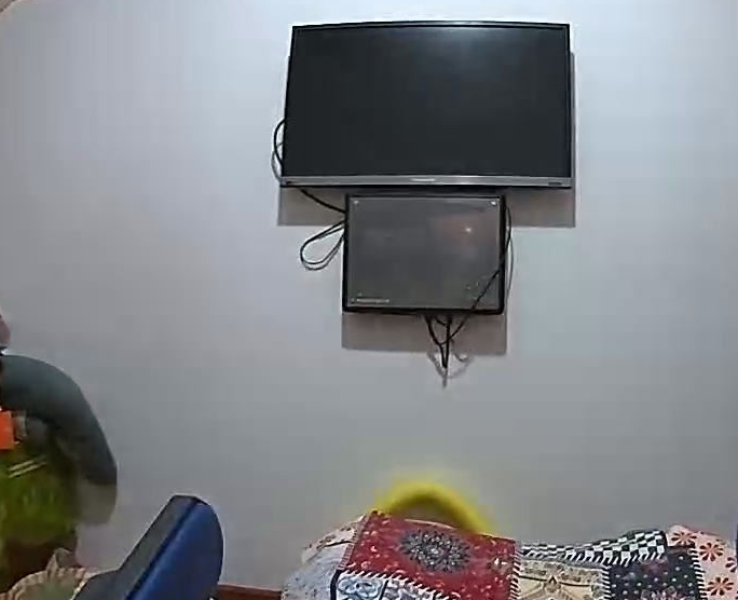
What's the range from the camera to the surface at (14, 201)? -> 187.3 cm, roughly.
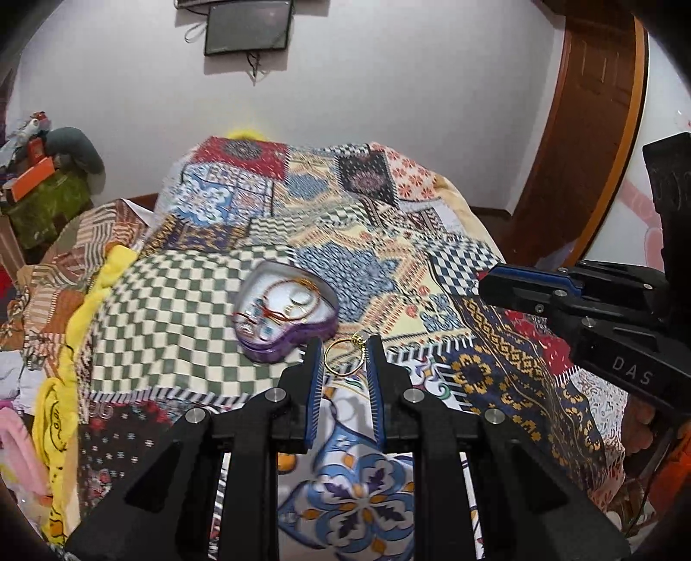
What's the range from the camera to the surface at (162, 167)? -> 111.6 cm, roughly.
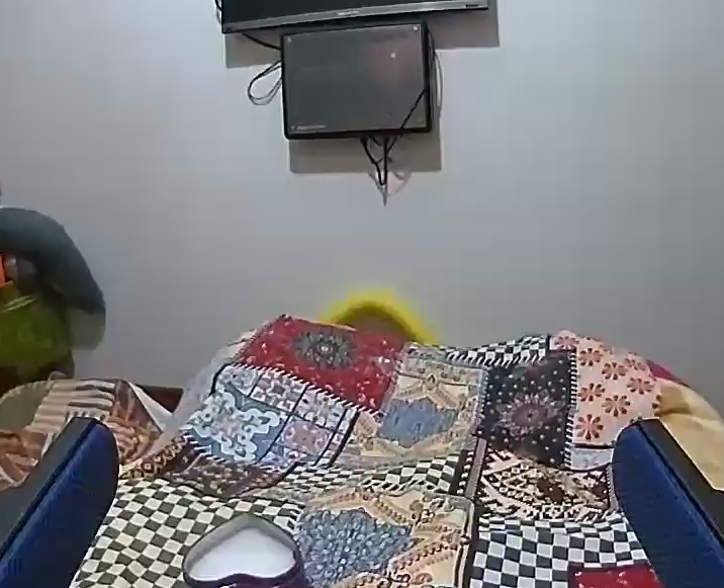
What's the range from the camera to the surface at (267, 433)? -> 82.5 cm, roughly.
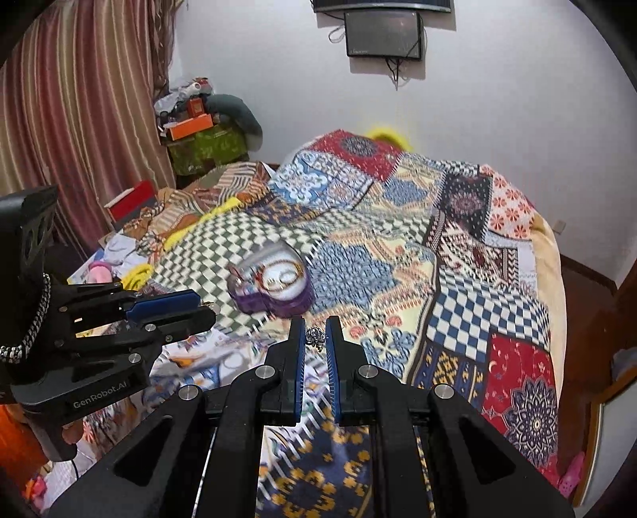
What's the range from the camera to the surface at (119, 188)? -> 133.1 cm, roughly.
